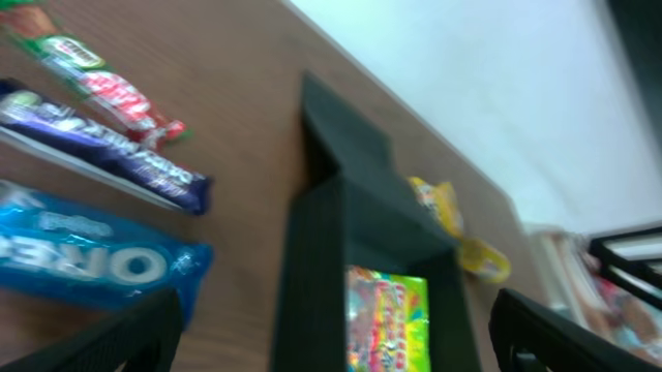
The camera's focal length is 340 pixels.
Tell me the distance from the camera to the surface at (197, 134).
~11.8in
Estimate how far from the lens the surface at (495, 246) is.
~29.4in
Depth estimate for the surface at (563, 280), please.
~44.7in
